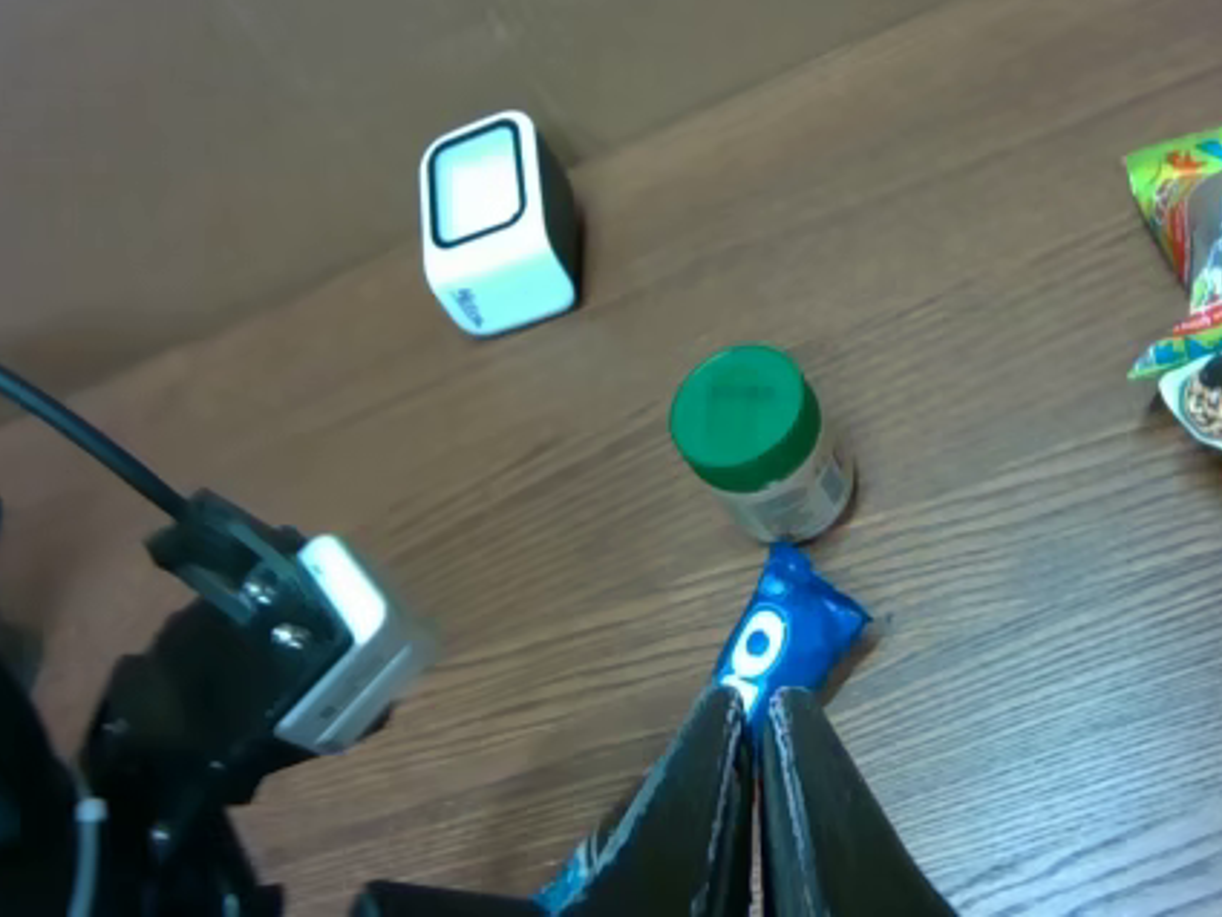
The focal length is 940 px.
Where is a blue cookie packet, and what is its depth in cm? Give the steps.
Pixel: (799, 624)
Opposite edges: (742, 616), (825, 678)
Size in the image = √((825 - 742)² + (678 - 616)²) = 104 px
True size ≈ 4.4 cm
Depth = focal length · true size / size in the image = 940 · 4.4 / 104 = 39.8 cm
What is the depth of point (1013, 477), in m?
0.442
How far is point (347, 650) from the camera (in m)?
0.232
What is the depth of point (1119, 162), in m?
0.526
